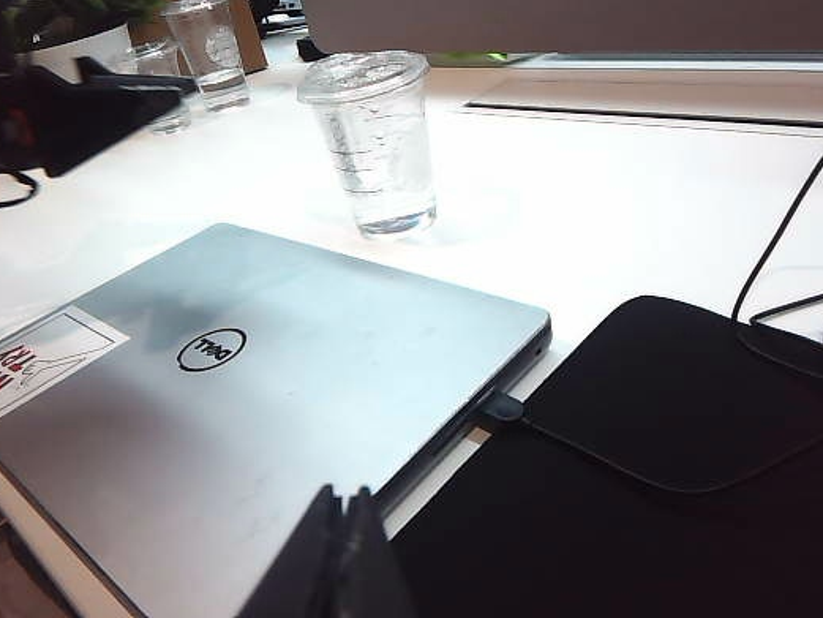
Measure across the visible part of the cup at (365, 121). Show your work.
True span ≈ 13.5 cm
Endpoints: (362, 54), (371, 235)
Span in pixels = √((371 - 362)² + (235 - 54)²) = 181 px
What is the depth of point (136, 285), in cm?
51.3
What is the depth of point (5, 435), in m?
0.381
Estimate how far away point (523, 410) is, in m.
0.328
